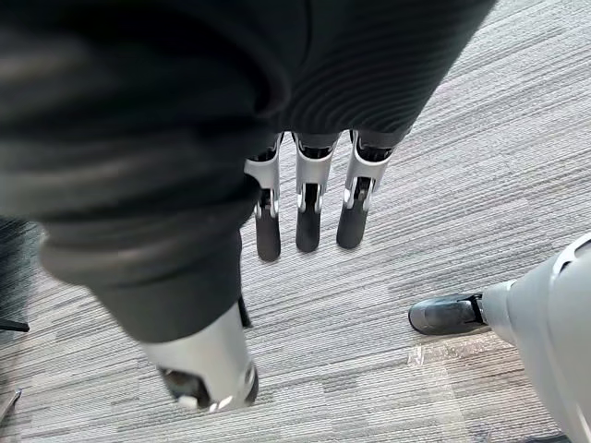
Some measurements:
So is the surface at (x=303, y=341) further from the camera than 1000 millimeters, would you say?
no
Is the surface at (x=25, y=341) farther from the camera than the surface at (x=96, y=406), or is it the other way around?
the surface at (x=25, y=341)
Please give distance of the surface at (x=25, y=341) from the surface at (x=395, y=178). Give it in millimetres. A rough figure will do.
1280 millimeters
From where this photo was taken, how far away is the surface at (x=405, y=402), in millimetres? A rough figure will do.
503 millimeters
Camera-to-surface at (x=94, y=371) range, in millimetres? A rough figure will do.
789 millimeters
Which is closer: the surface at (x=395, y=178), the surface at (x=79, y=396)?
the surface at (x=395, y=178)
